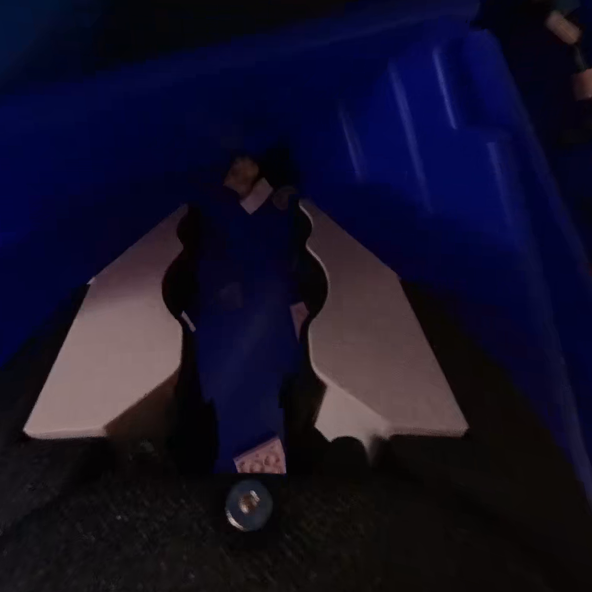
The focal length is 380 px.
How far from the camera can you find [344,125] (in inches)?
5.28

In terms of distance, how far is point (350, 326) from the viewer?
85 mm

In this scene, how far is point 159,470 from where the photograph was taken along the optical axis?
5.9cm

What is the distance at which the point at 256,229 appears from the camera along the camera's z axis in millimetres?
177

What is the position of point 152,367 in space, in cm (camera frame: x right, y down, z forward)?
(-2.8, 1.3, 7.2)

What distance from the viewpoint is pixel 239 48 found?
0.220ft

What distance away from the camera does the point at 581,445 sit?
0.423ft

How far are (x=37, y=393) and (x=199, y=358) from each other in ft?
0.37

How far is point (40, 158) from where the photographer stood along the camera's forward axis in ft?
0.23

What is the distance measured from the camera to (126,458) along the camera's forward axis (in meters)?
0.07

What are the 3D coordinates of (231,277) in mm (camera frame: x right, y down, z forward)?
(-32, -10, 176)

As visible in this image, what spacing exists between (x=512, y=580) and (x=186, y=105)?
9.2 centimetres

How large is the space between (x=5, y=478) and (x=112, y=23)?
0.543ft

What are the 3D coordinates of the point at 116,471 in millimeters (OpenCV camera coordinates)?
(-32, 30, 68)

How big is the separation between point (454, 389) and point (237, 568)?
4.7 centimetres

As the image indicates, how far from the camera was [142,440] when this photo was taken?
68mm
